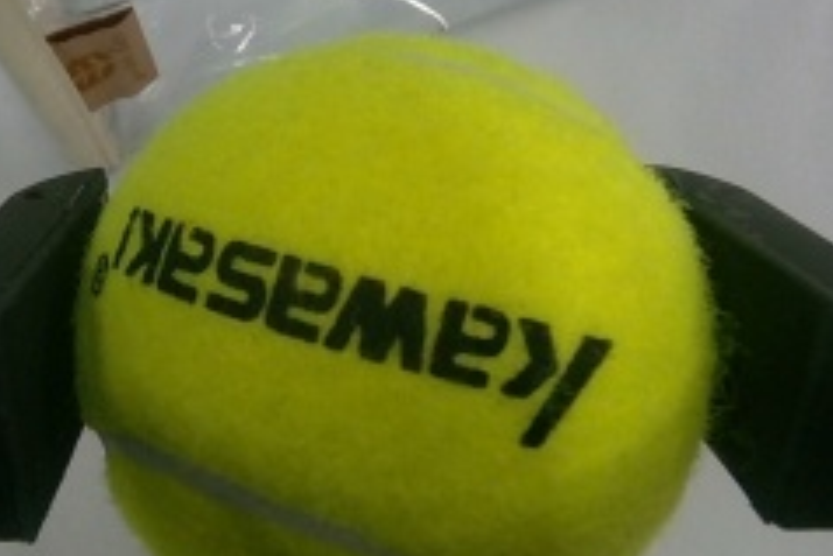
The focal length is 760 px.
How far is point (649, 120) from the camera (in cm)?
18.7
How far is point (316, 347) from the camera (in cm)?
6.8
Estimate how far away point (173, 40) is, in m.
0.201
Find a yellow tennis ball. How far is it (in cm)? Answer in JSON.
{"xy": [397, 312], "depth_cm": 6.7}
